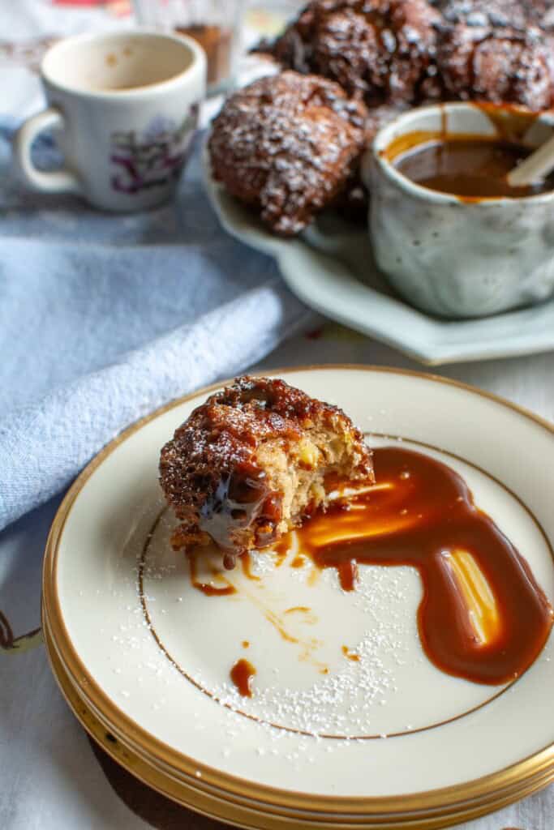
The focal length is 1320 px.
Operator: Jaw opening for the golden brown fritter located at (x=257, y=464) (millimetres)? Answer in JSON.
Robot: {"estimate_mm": 62}
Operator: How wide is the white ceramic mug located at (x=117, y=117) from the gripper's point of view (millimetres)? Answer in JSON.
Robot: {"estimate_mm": 81}
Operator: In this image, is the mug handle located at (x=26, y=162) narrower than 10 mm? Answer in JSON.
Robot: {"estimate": false}
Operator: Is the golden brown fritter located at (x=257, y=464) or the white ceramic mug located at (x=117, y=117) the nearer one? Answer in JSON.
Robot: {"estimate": "golden brown fritter"}
